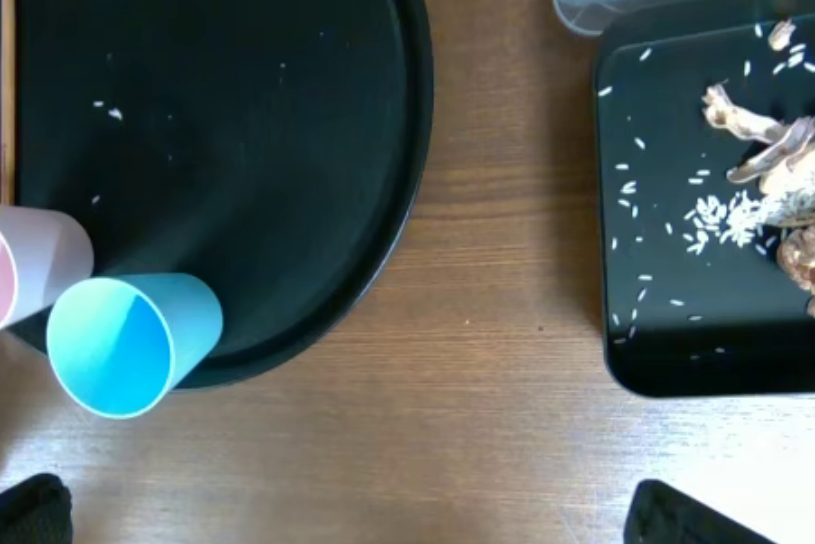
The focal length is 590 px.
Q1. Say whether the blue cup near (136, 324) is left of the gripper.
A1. Yes.

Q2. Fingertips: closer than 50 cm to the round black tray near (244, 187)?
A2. Yes.

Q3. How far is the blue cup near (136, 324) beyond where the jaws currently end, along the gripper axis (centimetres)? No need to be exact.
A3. 26 cm.

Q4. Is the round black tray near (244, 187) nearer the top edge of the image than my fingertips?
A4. Yes.

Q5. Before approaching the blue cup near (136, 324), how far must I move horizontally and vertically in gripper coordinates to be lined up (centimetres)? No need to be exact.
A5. Left 13 cm, down 10 cm.

